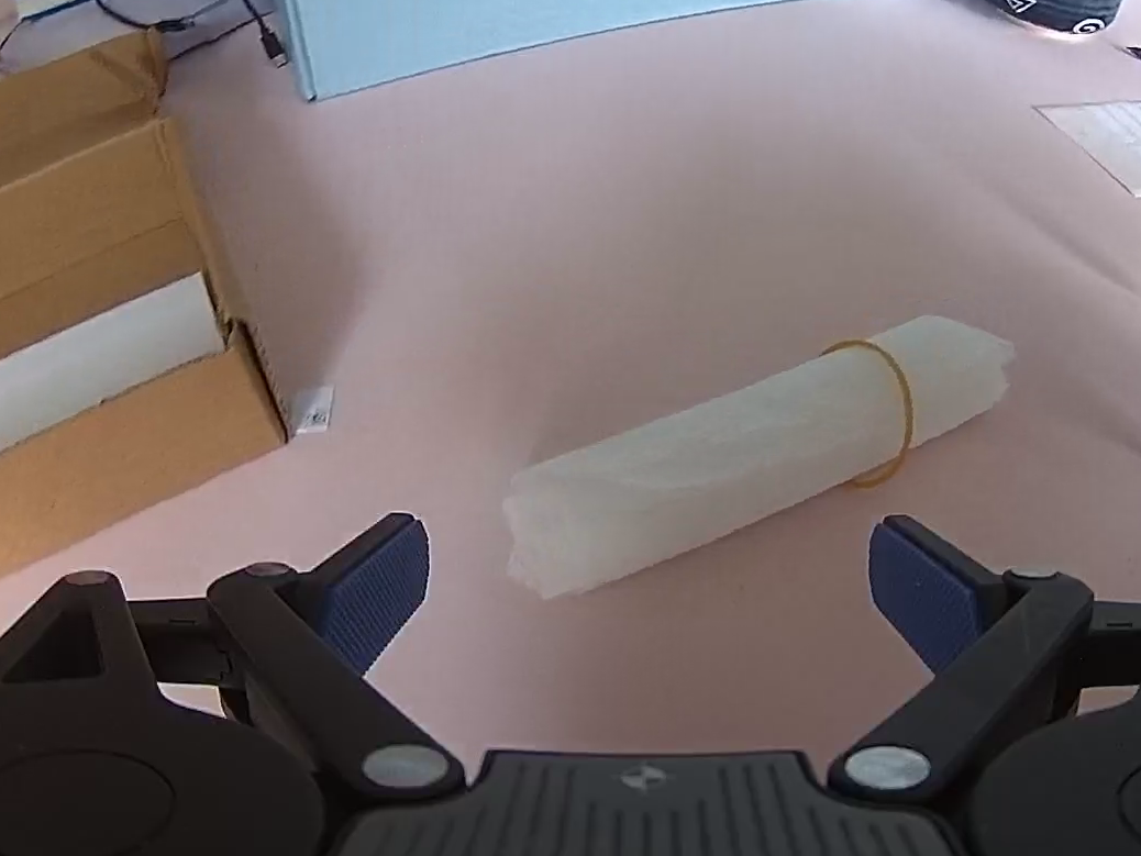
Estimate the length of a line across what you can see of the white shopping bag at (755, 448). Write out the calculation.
Real size: about 3.5 cm
Edge pixels: (733, 392), (781, 511)
Apparent size = sqrt((781 - 733)^2 + (511 - 392)^2) = 128 px
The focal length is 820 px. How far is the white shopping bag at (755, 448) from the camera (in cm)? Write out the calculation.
Distance from the camera = focal length * real size / apparent size = 820 * 3.5 / 128 = 22.4 cm
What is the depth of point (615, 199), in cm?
33.5
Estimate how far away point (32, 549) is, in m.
0.193
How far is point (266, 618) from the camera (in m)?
0.082
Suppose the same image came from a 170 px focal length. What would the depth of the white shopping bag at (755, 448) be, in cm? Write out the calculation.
Distance from the camera = focal length * real size / apparent size = 170 * 3.5 / 128 = 4.6 cm
